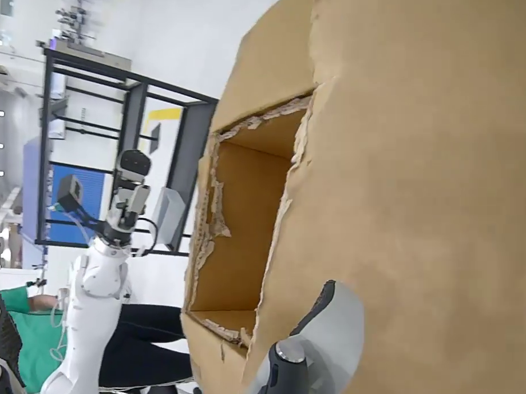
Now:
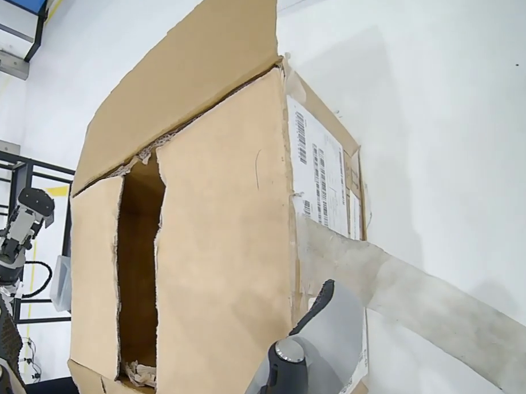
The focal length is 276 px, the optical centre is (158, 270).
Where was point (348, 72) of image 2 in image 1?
out of view
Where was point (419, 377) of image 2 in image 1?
out of view
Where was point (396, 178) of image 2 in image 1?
out of view
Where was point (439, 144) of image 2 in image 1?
out of view
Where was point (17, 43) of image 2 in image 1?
out of view
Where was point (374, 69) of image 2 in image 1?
out of view
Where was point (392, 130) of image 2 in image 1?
out of view
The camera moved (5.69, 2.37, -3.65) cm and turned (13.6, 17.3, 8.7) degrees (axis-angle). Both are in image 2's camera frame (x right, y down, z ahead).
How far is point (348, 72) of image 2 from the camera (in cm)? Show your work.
In image 1: out of view, so can't triangulate
Estimated depth ≈ 25.8 cm
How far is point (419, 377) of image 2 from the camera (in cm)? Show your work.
In image 1: out of view, so can't triangulate
Estimated depth ≈ 21.1 cm
